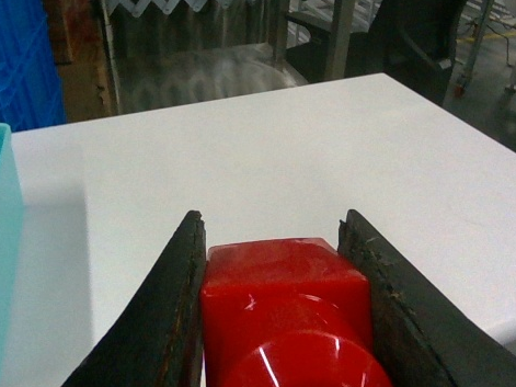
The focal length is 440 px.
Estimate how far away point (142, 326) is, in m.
0.068
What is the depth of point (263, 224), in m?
0.492
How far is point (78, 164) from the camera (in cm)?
57.2
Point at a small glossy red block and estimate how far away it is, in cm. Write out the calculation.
Pixel: (286, 304)
Endpoints: (203, 314), (369, 314)
Span in the image = 369 - 203 = 166 px
Real span ≈ 3.1 cm
Distance = focal length · real span / span in the image = 440 · 3.1 / 166 = 8.2 cm
